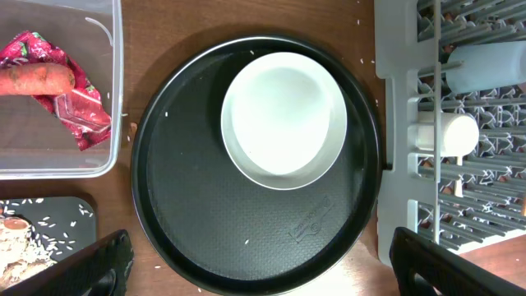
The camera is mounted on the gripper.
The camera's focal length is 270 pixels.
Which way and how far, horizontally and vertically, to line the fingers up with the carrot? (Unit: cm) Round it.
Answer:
22 left; 2 up
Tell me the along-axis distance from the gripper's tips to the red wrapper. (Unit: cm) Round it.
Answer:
21
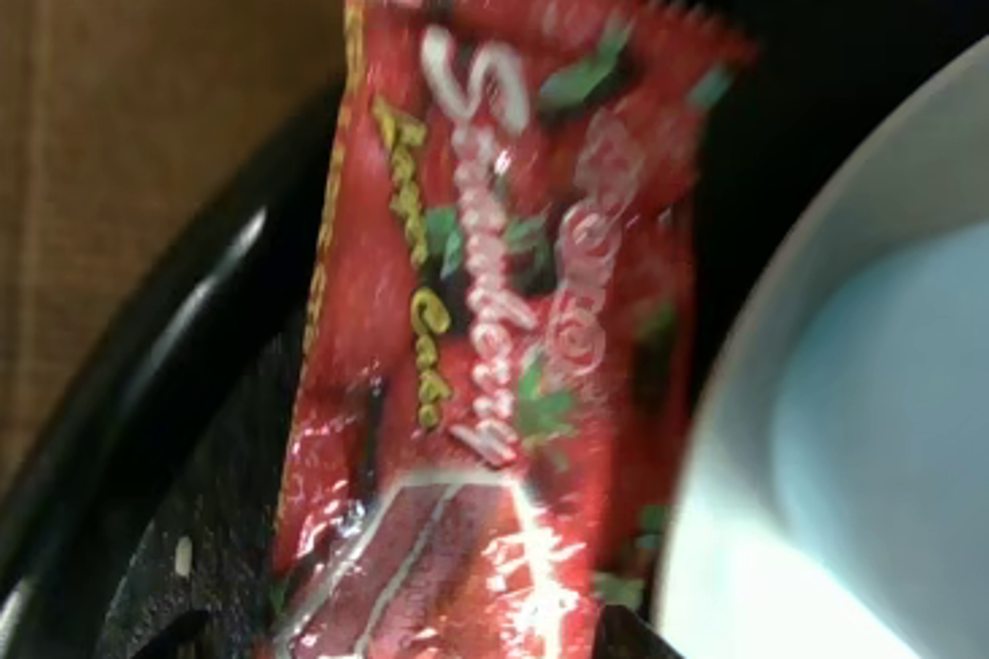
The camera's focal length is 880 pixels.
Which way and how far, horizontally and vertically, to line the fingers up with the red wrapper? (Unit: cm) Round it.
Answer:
1 right; 2 up
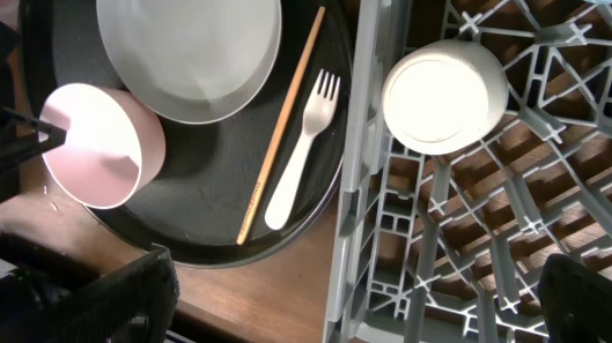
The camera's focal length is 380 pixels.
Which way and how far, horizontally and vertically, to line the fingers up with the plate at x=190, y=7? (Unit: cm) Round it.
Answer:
15 left; 4 up
